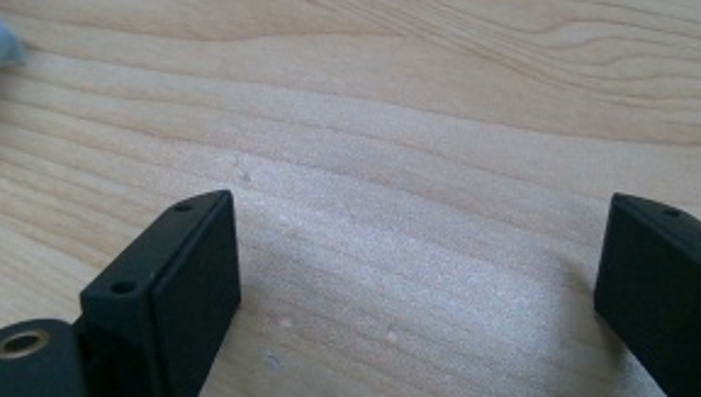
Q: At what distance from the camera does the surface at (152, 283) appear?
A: 0.061 meters
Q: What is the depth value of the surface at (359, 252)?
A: 0.107 meters
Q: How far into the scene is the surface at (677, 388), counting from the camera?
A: 0.069 meters
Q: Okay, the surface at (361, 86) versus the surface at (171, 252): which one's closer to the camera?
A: The surface at (171, 252)
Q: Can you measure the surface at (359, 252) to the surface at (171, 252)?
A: 0.046 meters
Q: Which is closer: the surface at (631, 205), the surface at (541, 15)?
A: The surface at (631, 205)
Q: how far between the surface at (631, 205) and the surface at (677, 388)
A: 0.027 meters
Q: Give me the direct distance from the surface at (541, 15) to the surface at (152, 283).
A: 0.120 meters
